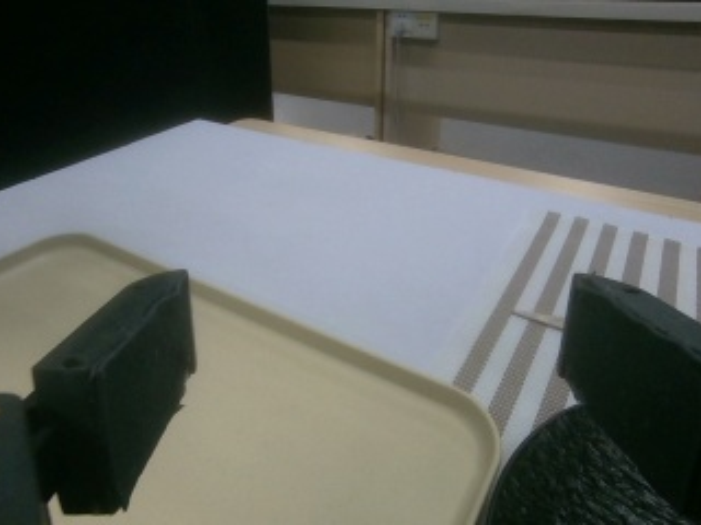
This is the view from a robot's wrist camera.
Tell me how far into the scene the point at (327, 71) sits, measured from the camera.
=> ~1854 mm.
Figure out whether the point at (419, 197) or the point at (163, 152) is nearer the camera.
=> The point at (419, 197).
How far does the camera sit from the point at (242, 313)?
=> ~314 mm.
quick check: the point at (169, 97) or the point at (522, 184) closer to cam?
=> The point at (522, 184).
Need depth of the point at (592, 206) from the camera.
=> ~446 mm.
